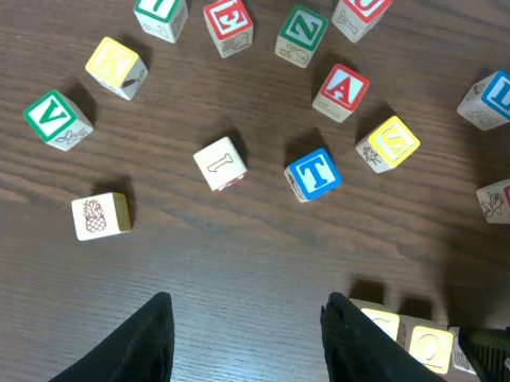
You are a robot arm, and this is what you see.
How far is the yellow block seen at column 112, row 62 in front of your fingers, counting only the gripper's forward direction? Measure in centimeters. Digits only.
20.2
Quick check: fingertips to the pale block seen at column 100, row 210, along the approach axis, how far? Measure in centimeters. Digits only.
14.5
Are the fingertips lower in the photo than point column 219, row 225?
yes
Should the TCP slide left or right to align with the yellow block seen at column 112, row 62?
left
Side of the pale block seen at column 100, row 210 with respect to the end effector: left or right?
left
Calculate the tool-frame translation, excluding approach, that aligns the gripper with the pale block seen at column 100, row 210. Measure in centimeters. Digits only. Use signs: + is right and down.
[-10.4, 4.9]
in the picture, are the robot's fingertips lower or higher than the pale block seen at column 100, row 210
lower
